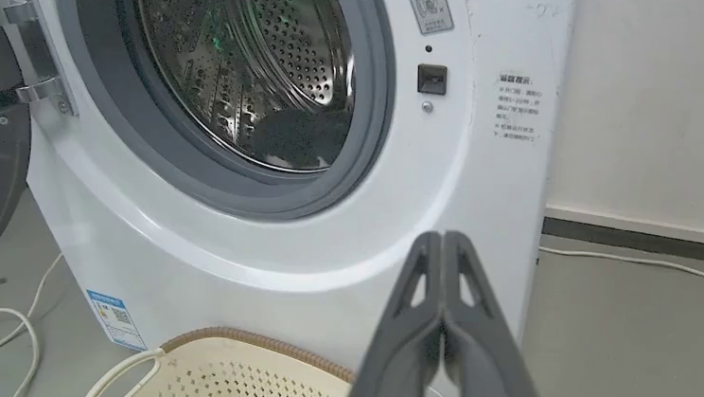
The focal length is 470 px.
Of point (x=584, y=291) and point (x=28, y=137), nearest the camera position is point (x=28, y=137).
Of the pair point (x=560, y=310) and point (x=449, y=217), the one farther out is point (x=560, y=310).
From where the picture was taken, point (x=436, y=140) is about 371 millimetres away.
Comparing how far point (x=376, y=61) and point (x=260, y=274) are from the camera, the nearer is point (x=376, y=61).
